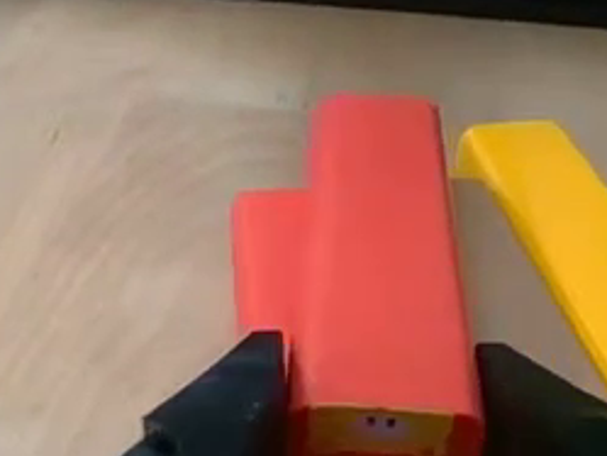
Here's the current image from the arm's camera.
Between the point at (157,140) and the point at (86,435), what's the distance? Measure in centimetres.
8.4
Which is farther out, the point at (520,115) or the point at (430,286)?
point at (520,115)
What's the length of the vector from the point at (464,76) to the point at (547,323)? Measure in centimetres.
10.7
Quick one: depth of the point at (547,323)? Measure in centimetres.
12.2
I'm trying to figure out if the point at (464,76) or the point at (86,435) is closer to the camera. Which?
point at (86,435)
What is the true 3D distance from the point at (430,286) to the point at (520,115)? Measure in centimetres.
10.6
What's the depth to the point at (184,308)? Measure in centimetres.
14.5
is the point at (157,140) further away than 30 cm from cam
no
